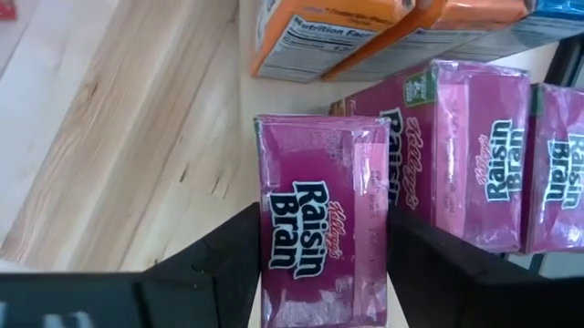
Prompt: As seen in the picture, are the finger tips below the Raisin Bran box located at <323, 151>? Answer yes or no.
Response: Yes.

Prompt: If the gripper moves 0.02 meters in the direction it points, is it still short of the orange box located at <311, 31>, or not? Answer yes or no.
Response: Yes.

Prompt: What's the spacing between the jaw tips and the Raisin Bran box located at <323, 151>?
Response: 0.029 meters.

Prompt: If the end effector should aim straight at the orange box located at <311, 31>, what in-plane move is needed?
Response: Left by 0.003 meters and up by 0.065 meters.

